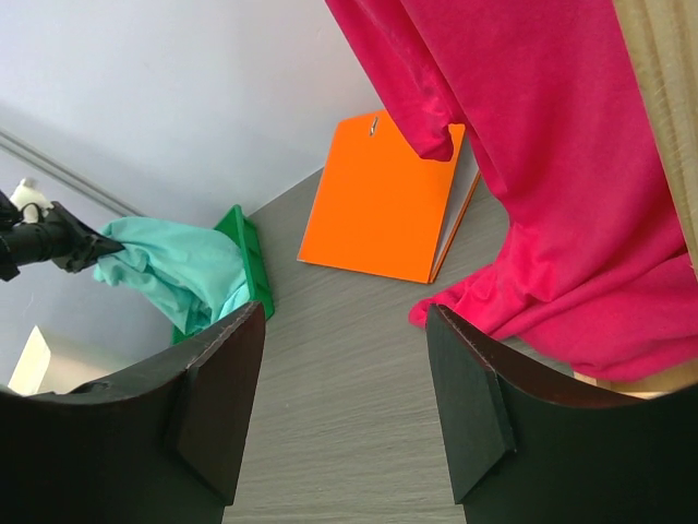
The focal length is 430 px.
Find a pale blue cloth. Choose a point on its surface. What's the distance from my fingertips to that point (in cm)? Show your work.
Where the fingertips would meet: at (342, 313), depth ≈ 14.9 cm
Pale blue cloth: at (188, 268), depth ≈ 76.8 cm
Ahead = object depth − fingertip depth = 76.8 − 14.9 = 61.9 cm
Right of the fingertips ≈ -29.0 cm
Down from the fingertips ≈ -0.6 cm
Total distance = √(ahead² + right² + down²) = √(61.9² + (-29.0)² + (-0.6)²) = 68.4 cm
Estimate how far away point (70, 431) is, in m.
0.05
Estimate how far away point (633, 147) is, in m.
0.23
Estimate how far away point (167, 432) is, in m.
0.07
